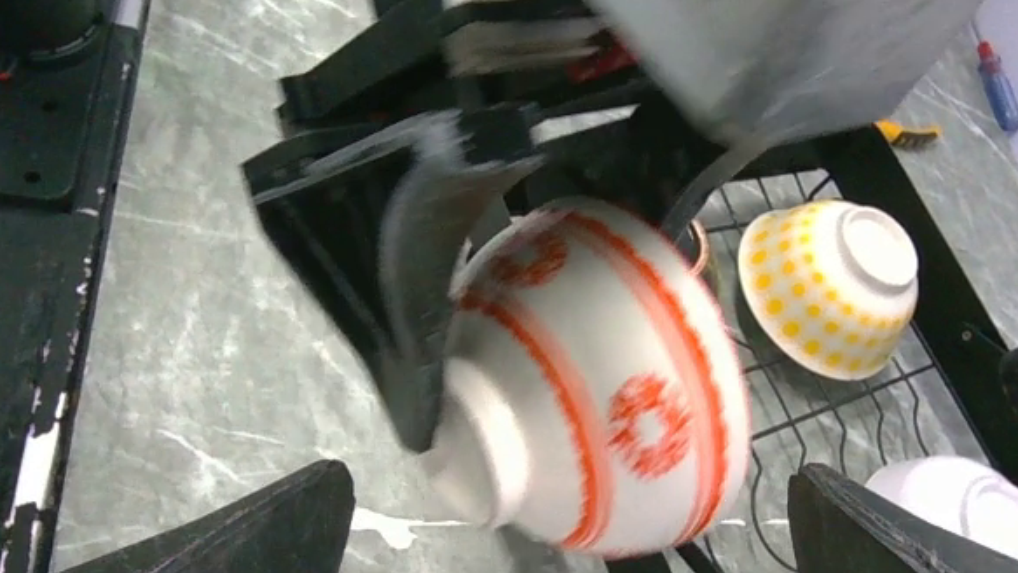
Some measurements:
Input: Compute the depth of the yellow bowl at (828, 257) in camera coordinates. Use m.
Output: Maybe 0.425 metres.
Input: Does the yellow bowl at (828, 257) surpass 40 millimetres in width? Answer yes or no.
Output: yes
